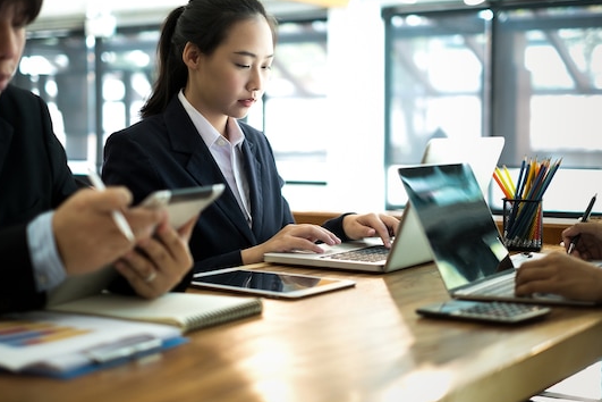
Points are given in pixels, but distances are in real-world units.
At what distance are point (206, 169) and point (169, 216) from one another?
1182 mm

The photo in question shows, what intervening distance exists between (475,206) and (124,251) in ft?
3.04

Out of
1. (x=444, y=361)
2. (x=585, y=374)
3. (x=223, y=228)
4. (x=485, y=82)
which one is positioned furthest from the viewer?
(x=485, y=82)

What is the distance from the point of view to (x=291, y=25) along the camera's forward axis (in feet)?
33.0

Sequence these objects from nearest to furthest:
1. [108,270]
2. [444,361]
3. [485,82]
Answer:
[444,361] < [108,270] < [485,82]

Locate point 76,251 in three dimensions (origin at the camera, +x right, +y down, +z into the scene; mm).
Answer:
(-289, 65, 1163)

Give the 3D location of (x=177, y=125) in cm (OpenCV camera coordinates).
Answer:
(-34, -20, 246)

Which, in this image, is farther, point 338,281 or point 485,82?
point 485,82

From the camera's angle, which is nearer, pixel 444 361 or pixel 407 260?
pixel 444 361

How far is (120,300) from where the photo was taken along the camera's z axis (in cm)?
143

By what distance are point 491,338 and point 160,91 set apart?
5.26ft

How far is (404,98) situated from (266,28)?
7.28 metres

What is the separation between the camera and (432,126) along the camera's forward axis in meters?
9.67

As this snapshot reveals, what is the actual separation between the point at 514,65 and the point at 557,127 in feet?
2.48

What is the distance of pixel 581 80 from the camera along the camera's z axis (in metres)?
8.78

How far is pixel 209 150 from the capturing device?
2.47 m

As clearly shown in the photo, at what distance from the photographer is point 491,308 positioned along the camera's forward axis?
1.51 m

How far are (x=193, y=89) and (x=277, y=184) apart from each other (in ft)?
1.28

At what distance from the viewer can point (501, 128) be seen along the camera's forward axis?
9168 mm

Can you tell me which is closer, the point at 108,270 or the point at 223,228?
the point at 108,270

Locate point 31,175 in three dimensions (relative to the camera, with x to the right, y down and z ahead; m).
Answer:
(-0.46, -0.04, 1.54)

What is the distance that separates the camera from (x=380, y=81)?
9751mm

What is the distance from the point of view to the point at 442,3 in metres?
9.21
